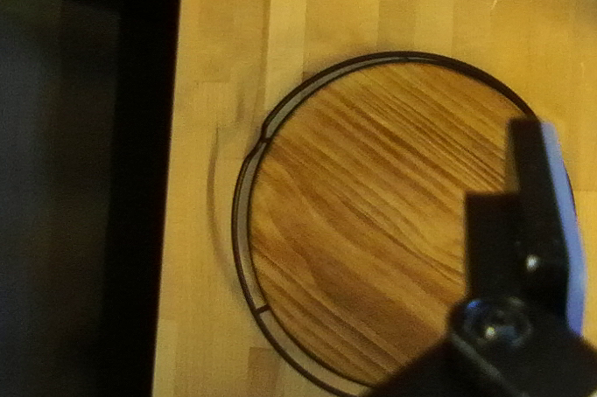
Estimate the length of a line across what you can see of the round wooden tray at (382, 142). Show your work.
True size ≈ 24.1 cm
Edges: (296, 368), (423, 53)
Size in pixels = √((423 − 296)² + (368 − 53)²) = 340 px
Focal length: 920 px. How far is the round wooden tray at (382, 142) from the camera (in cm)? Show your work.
Depth = focal length × true size / size in pixels = 920 × 24.1 / 340 = 65.2 cm
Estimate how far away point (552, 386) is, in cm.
9.6
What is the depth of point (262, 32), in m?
0.70
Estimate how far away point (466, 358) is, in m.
0.10
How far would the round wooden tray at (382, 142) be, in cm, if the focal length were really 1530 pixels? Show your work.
Depth = focal length × true size / size in pixels = 1530 × 24.1 / 340 = 108.5 cm
